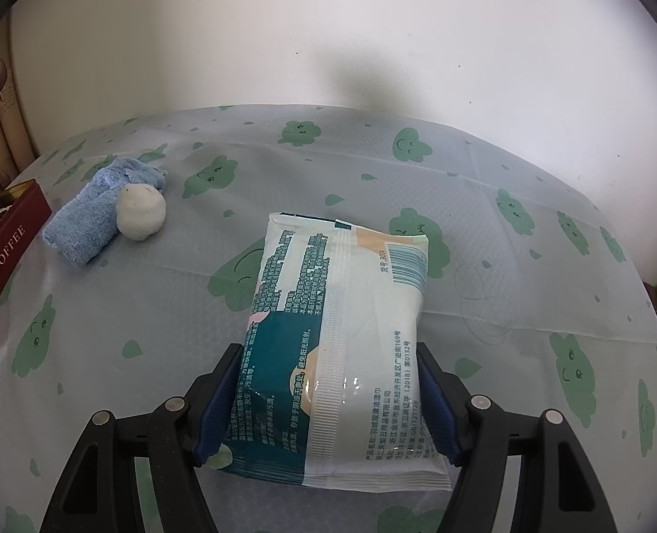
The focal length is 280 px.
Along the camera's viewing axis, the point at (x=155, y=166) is 10 inches out.
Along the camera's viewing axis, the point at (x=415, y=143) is 11 inches out.
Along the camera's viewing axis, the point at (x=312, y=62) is 11 inches out.
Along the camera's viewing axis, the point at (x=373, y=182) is 9 inches out.
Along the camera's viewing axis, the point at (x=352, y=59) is 11 inches out.
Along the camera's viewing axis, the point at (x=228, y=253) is 6 inches out.
